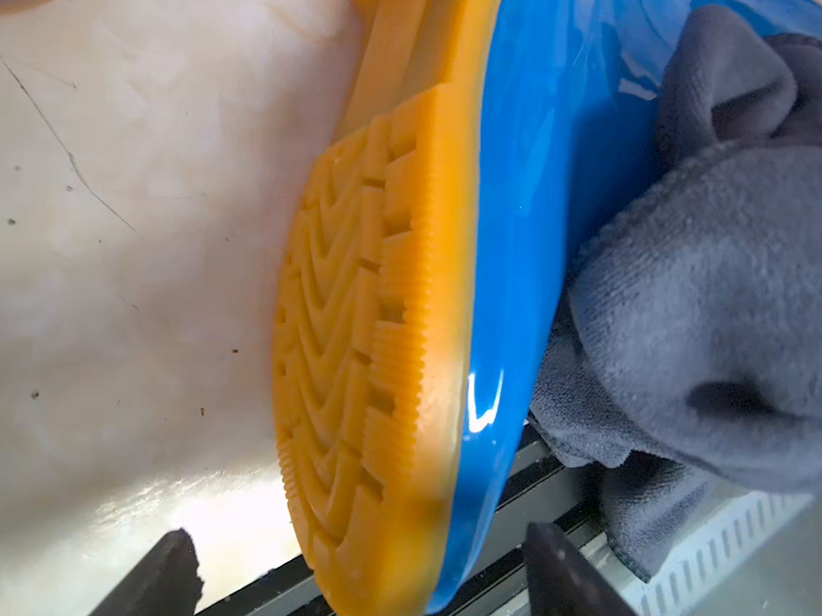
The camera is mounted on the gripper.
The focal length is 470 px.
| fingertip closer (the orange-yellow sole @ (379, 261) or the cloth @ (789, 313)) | The orange-yellow sole |
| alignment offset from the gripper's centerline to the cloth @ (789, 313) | Right 104 mm, up 34 mm |
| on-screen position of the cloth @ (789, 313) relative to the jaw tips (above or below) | Above |
